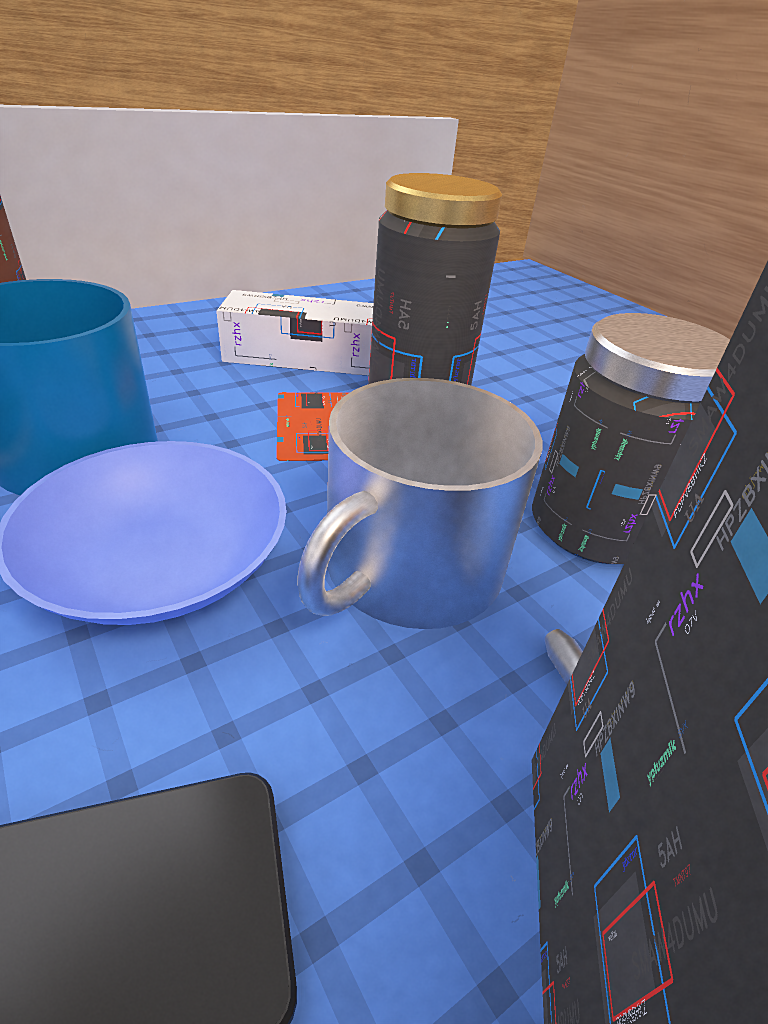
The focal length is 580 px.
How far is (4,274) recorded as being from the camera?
0.35 metres

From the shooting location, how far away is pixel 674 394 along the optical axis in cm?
23.5

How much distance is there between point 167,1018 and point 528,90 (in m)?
2.78

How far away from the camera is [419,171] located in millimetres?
806

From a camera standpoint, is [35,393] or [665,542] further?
[35,393]

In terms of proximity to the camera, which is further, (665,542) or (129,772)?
(129,772)

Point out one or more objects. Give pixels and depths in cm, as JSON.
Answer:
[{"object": "bowl", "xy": [141, 532], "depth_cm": 28.5}, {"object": "jar", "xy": [432, 276], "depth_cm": 30.7}]

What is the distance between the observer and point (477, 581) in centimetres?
24.6

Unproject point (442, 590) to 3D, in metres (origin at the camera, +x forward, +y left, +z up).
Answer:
(0.241, -0.024, -0.033)

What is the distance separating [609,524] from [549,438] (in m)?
0.13

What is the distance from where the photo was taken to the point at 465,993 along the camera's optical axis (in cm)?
15.8

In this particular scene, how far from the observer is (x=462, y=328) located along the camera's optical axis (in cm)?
33.0

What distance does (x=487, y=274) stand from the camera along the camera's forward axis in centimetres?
32.1

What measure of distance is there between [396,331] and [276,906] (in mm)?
277

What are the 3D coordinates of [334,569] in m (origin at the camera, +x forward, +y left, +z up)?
(0.267, 0.023, -0.027)

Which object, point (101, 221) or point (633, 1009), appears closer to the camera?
point (633, 1009)

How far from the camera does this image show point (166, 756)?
203 millimetres

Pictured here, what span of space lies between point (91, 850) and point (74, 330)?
11.00 inches
